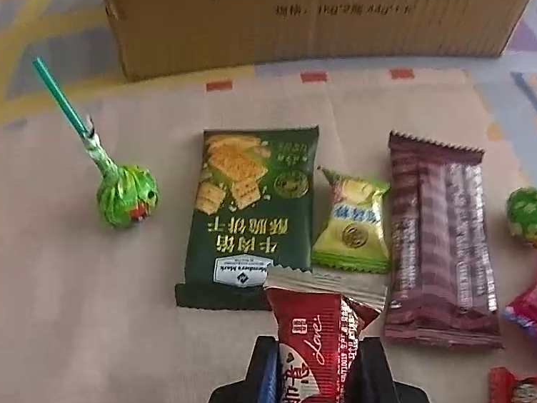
> To make the maroon wafer pack's bounding box enclose the red snack packet at pixel (320, 382) as well, do you extend it on the left or right side?
A. right B. left
B. left
> Scanning this photo from bottom to top, which of the small yellow-green packet at pixel (352, 221) or the red snack packet at pixel (320, 382) do you reach last?
A. the small yellow-green packet B. the red snack packet
A. the small yellow-green packet
> If the image is rotated 180 degrees, which side of the red snack packet at pixel (320, 382) does the maroon wafer pack end up on: left or right?
A. left B. right
A. left
> Using the usual image convention with the origin at the top-left corner, which has a smaller row index: the small yellow-green packet at pixel (352, 221) or the red snack packet at pixel (320, 382)?
A. the small yellow-green packet B. the red snack packet
A. the small yellow-green packet
> Dragging the small yellow-green packet at pixel (352, 221) to the left in the image: away from the centre or toward the centre?
A. away from the centre B. toward the centre
B. toward the centre
